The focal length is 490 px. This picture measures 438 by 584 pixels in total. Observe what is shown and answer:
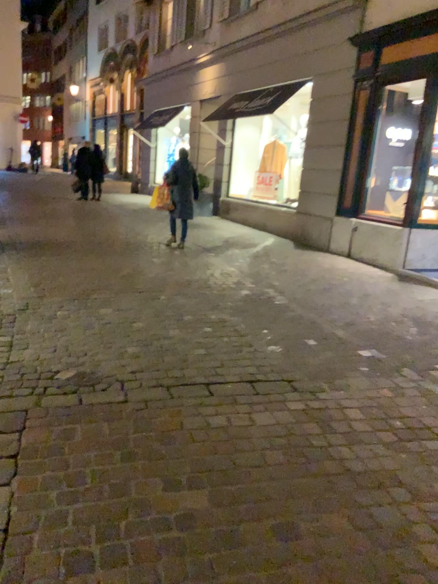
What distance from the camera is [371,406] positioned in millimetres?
2875

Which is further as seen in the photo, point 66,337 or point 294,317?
point 294,317

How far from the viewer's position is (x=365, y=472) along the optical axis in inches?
87.5

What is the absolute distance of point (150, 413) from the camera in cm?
257

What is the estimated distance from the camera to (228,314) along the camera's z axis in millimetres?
4289

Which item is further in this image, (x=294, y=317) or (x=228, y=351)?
(x=294, y=317)

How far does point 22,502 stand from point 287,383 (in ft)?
5.60

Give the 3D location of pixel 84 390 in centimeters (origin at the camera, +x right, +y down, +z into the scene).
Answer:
(-76, 59, 276)

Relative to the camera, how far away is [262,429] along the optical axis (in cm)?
250

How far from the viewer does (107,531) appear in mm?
1740

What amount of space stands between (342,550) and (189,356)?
71.0 inches

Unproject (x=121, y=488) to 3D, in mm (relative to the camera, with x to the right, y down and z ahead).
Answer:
(-392, 818, 1964)

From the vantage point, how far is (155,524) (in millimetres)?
1791

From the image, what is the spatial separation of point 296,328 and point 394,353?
801mm

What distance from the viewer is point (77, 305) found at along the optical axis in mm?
4176

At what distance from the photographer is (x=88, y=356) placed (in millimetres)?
3225

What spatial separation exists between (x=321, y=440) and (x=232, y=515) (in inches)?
29.3

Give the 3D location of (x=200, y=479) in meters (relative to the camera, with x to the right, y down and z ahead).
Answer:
(-0.07, 0.82, 2.06)

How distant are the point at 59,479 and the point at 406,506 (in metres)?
1.44

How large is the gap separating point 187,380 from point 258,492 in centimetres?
108
